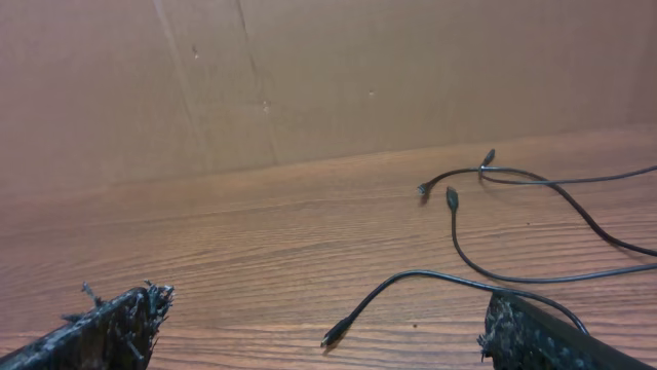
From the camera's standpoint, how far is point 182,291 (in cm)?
37.8

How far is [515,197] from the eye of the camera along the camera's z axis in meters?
0.422

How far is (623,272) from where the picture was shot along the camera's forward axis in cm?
29.6

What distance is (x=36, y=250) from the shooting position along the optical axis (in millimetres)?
521

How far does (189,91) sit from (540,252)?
59.5 cm

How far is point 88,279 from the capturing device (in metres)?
0.430

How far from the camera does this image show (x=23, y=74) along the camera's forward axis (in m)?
0.635

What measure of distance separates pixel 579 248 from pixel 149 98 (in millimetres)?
696

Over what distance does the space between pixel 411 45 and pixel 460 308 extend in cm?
41.3

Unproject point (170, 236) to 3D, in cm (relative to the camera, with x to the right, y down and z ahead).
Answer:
(-22.7, 7.8, 48.7)

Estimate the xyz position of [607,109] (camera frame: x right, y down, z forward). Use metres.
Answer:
(0.465, -0.122, 0.546)

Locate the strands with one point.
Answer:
(515,280)

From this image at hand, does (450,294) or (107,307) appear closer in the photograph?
(107,307)

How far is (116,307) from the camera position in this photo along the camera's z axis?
0.076 m

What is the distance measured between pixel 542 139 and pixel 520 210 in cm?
23.0

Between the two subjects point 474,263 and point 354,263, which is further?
point 354,263

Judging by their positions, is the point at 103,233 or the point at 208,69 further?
the point at 208,69

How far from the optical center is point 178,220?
52.5 cm
